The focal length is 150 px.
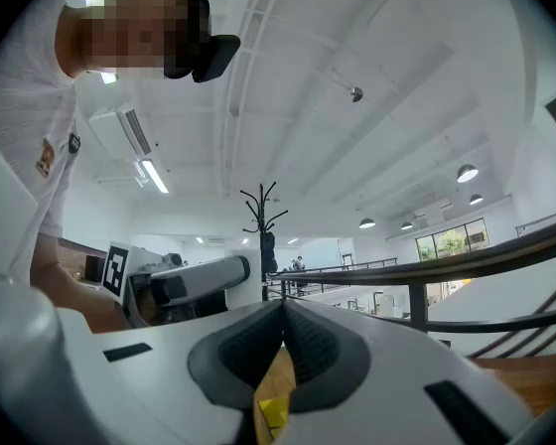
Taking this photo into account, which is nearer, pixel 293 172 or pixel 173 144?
pixel 173 144

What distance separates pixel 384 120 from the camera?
9.337ft

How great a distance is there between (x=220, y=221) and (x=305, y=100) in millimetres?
4523

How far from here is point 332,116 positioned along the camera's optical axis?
295.2 centimetres

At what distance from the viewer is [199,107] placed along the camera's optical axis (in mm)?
2326

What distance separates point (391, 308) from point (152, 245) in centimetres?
1198.1

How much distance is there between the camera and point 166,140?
9.204ft

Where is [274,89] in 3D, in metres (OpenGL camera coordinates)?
(-0.072, 2.562, -2.343)

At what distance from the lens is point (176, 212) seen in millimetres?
4840

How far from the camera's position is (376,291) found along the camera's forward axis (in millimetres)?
6874

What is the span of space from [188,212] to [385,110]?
6.661 m

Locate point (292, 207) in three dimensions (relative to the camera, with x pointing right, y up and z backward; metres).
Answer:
(0.585, 0.627, -6.049)

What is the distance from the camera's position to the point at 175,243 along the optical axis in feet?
18.406

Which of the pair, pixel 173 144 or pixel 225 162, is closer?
pixel 173 144

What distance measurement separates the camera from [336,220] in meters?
6.570

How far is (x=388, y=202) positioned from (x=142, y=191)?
33.410 feet

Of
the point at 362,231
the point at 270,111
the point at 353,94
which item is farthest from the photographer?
the point at 362,231
